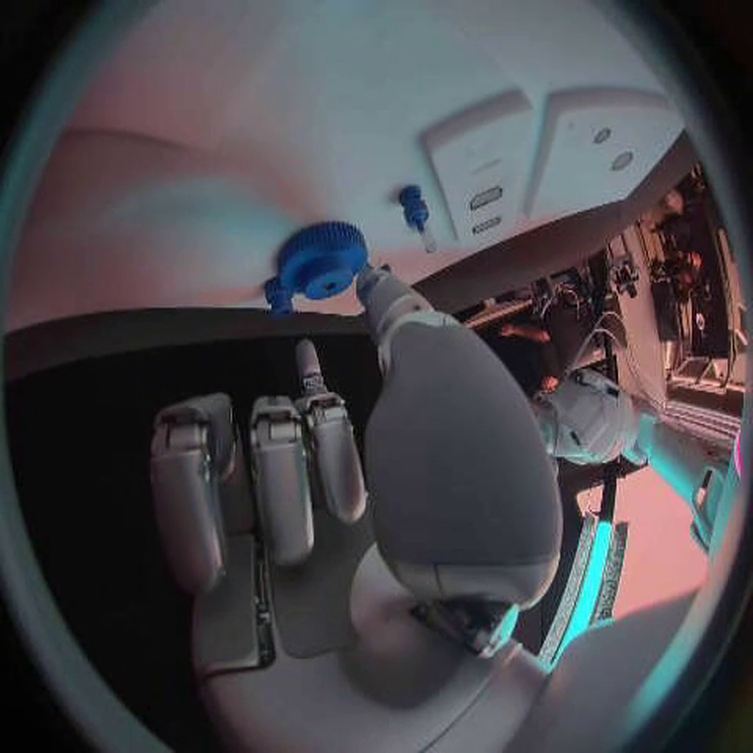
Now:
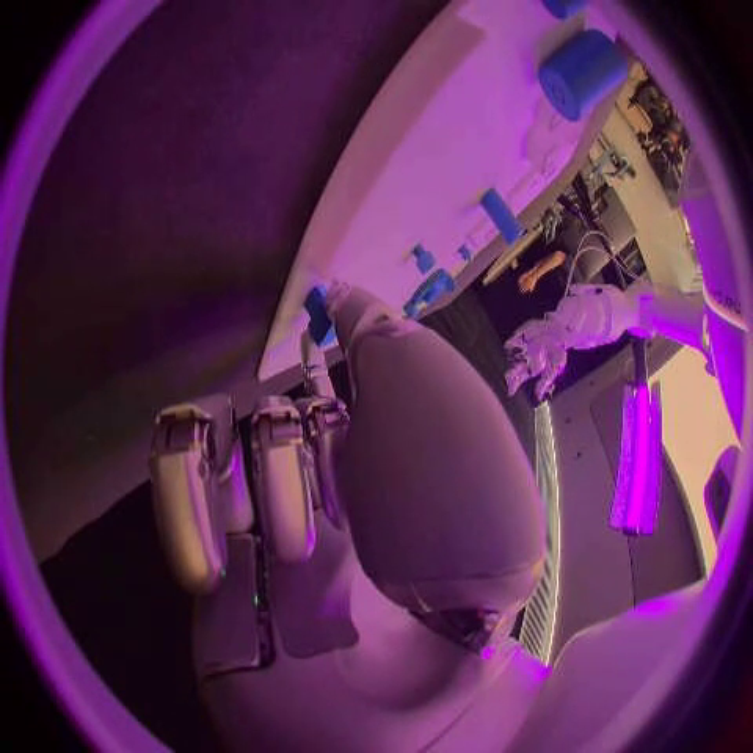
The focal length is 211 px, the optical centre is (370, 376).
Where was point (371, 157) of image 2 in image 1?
out of view
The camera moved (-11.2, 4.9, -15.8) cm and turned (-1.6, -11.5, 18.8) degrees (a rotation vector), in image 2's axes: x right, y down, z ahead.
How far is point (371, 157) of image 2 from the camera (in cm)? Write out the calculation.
Same point in image 1: out of view, so can't triangulate
Estimated depth ≈ 6.3 cm
